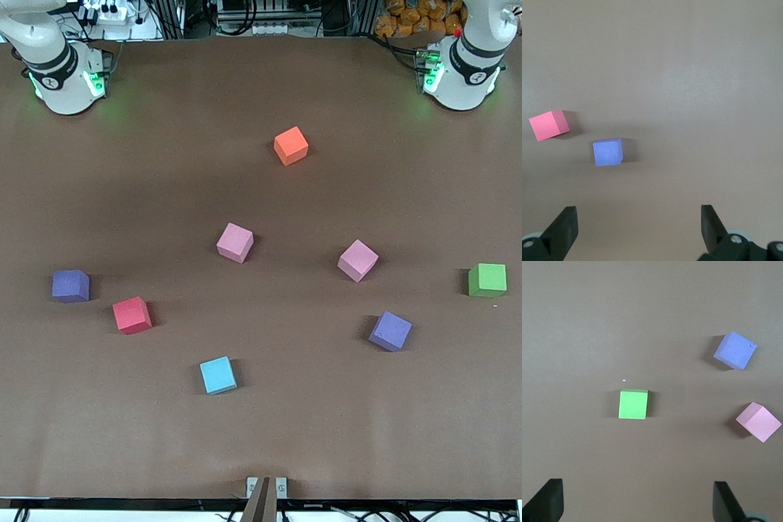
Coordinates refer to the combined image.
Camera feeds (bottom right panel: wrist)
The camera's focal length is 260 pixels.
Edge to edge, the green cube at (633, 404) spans 6.4 cm.
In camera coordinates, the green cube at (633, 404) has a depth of 56.2 cm.
